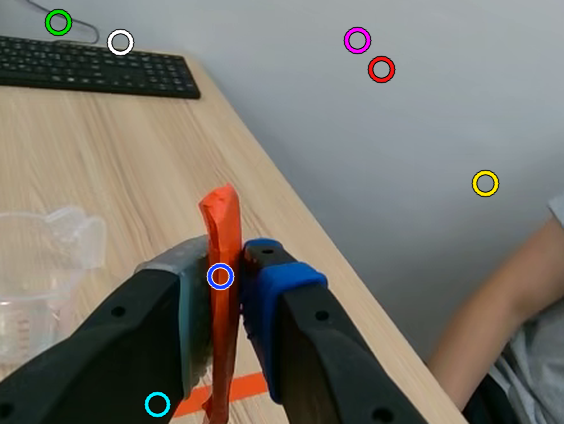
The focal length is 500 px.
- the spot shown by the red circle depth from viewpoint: 0.841 m
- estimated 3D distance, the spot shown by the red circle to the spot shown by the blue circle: 0.790 m
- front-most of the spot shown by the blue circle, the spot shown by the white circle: the spot shown by the blue circle
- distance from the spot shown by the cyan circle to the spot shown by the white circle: 0.950 m
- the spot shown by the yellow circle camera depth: 0.893 m
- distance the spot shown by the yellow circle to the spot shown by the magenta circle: 0.337 m
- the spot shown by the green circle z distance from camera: 0.947 m
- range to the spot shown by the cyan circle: 0.095 m
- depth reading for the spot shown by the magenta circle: 0.827 m
